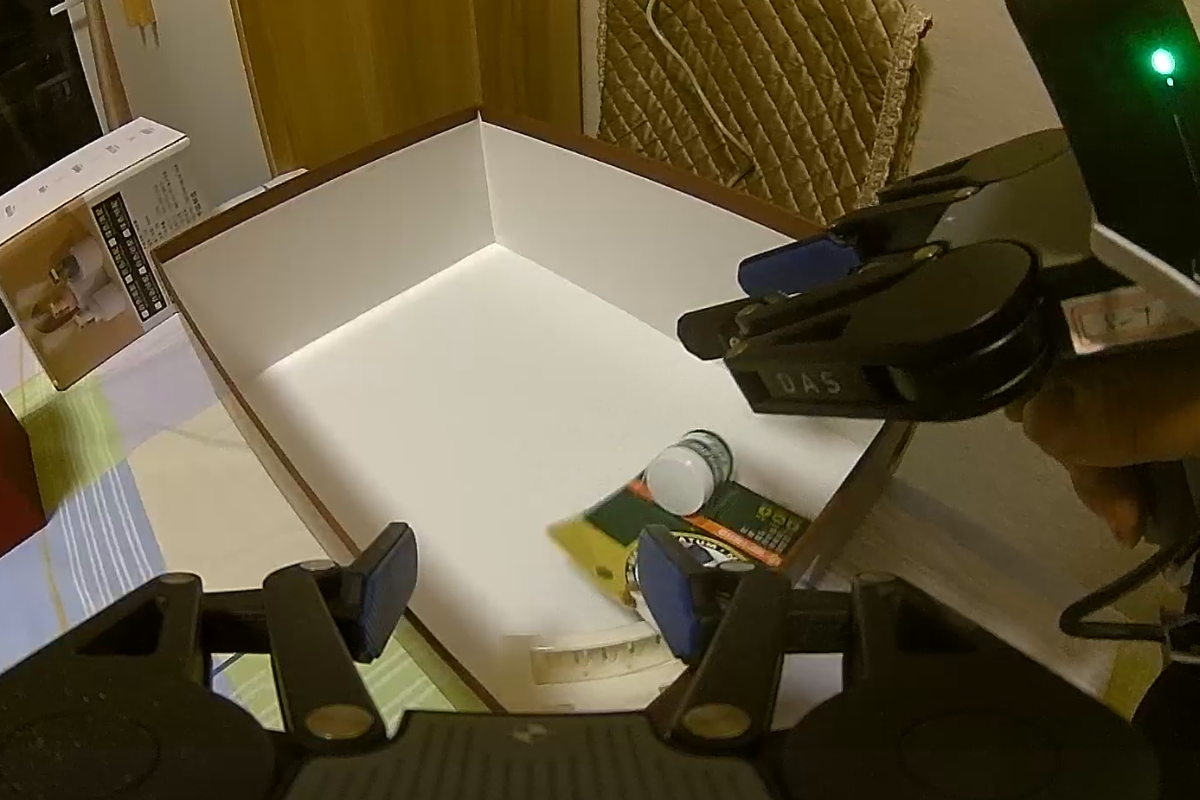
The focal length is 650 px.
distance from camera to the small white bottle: 29 cm
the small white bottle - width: 3 cm
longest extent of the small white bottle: 4 cm
